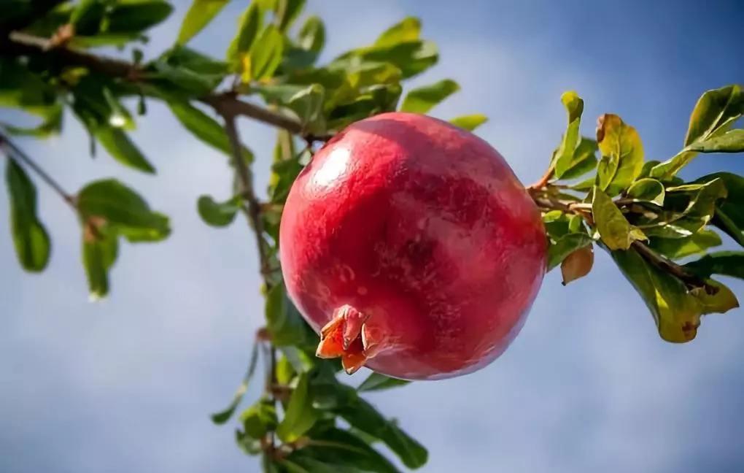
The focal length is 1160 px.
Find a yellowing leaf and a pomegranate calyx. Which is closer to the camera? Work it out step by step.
Yellowing leaf: at (618, 154), depth ≈ 41.6 cm
Pomegranate calyx: at (349, 339), depth ≈ 36.8 cm
Comparison: 36.8 < 41.6
Answer: pomegranate calyx
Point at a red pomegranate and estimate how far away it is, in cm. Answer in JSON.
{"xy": [411, 249], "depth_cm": 36.4}
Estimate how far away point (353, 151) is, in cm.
38.5
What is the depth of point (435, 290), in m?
0.367
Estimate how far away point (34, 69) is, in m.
0.623
